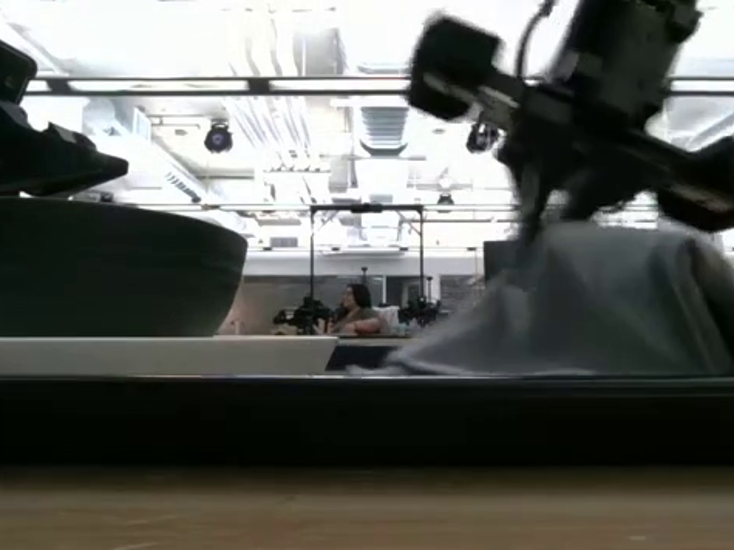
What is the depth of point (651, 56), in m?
0.23
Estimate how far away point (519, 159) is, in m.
0.26
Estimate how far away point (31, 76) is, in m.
0.39
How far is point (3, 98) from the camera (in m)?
0.38
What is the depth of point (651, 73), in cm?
23.3
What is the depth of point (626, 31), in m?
0.23
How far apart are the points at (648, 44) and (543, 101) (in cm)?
5.3
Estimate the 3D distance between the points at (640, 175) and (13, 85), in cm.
43.7
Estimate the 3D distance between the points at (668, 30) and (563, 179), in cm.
10.5
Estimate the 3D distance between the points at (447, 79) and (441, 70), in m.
0.006
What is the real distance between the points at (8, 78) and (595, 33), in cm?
40.4
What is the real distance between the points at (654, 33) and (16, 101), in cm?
43.9
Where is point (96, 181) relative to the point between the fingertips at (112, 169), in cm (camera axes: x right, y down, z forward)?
-1.7, 0.7, 1.1
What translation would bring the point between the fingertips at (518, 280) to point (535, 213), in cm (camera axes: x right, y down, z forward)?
0.4, -3.1, -1.3
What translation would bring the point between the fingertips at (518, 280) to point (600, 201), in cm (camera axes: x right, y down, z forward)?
3.2, -3.6, -1.8
